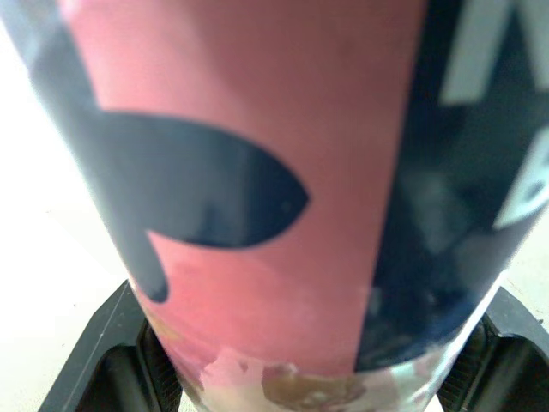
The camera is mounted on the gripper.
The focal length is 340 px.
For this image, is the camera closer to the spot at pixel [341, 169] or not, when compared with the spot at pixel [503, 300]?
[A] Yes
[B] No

[A] Yes

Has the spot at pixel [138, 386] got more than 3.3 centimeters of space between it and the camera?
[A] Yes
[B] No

[A] Yes

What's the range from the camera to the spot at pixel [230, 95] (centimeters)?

3.0 centimeters

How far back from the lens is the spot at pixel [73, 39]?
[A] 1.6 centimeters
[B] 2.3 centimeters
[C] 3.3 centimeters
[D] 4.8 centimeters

[C] 3.3 centimeters

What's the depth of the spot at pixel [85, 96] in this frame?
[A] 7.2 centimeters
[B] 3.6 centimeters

[B] 3.6 centimeters

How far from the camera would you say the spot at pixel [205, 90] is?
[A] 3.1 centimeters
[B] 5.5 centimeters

[A] 3.1 centimeters

